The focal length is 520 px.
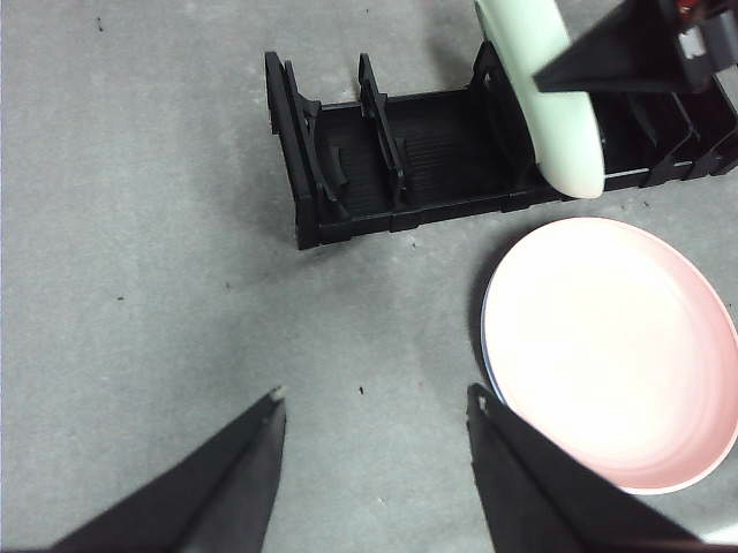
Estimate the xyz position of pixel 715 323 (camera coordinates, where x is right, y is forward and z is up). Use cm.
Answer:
(26.0, 40.5, -3.5)

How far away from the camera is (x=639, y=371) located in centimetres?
39.8

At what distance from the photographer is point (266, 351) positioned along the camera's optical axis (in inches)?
14.76

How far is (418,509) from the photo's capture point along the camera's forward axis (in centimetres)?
35.2

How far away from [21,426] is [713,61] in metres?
0.439

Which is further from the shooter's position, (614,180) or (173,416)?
(614,180)

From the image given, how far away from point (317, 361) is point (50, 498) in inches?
7.27

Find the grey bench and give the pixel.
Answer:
[140,346]

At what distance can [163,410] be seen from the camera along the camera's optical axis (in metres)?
0.352

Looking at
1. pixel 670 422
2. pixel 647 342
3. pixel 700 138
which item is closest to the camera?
pixel 670 422

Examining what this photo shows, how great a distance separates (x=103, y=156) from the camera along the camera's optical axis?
1.347 feet

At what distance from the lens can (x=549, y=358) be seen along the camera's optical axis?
394 millimetres

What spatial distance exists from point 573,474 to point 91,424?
34.5cm

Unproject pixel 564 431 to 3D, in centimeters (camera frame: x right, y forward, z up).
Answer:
(13.3, 37.4, -11.0)

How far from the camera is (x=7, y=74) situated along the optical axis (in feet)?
1.393

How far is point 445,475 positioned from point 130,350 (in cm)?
23.3

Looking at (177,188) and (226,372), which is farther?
(177,188)

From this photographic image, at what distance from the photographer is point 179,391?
0.358 metres
